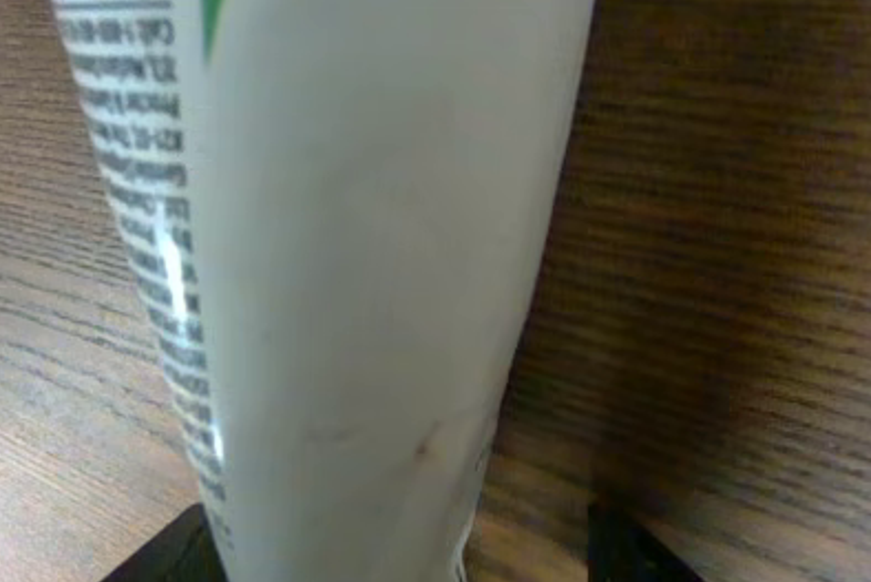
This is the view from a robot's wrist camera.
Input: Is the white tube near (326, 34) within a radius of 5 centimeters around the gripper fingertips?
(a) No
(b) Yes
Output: (a) No
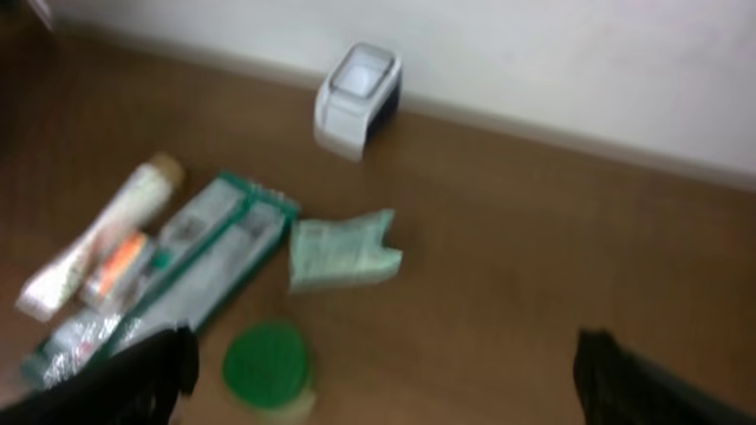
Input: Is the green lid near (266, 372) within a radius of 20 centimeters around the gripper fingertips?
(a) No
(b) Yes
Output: (a) No
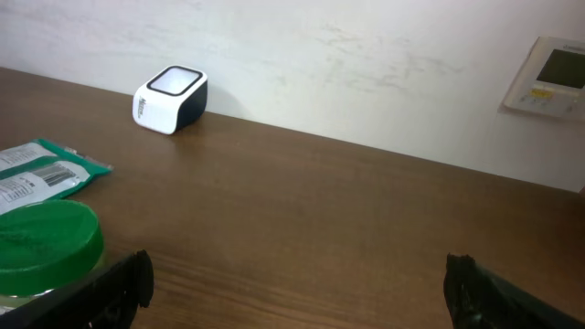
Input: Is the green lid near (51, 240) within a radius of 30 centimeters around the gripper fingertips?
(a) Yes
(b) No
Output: (a) Yes
